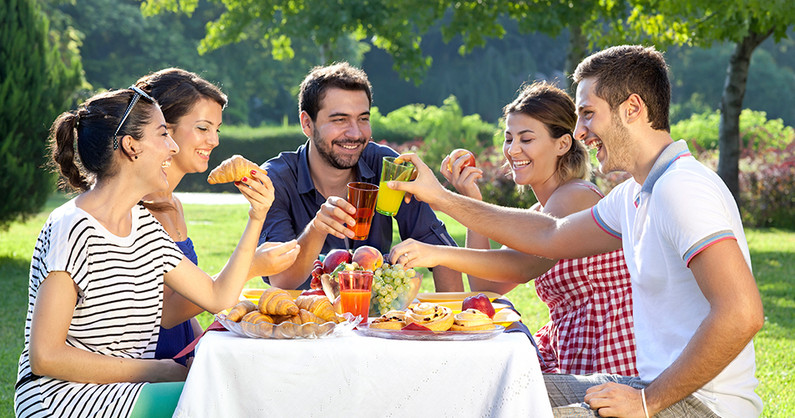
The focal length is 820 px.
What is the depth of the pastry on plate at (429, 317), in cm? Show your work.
Edges: (405, 312), (454, 321)
Real size ≈ 15.4 cm
Size in the image = √((454 - 405)² + (321 - 312)²) = 50 px
Depth = focal length · real size / size in the image = 820 · 15.4 / 50 = 252.6 cm
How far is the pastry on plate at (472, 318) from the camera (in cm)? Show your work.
Edges: (450, 327), (495, 325)
Real size ≈ 14.1 cm
Size in the image = √((495 - 450)² + (327 - 325)²) = 45 px
Depth = focal length · real size / size in the image = 820 · 14.1 / 45 = 256.9 cm
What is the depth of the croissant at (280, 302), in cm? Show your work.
Edges: (258, 308), (298, 308)
Real size ≈ 13.1 cm
Size in the image = 298 - 258 = 40 px
Depth = focal length · real size / size in the image = 820 · 13.1 / 40 = 268.6 cm
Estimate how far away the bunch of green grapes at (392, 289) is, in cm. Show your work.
Edges: (385, 263), (385, 312)
Real size ≈ 18.3 cm
Size in the image = 312 - 263 = 49 px
Depth = focal length · real size / size in the image = 820 · 18.3 / 49 = 306.2 cm
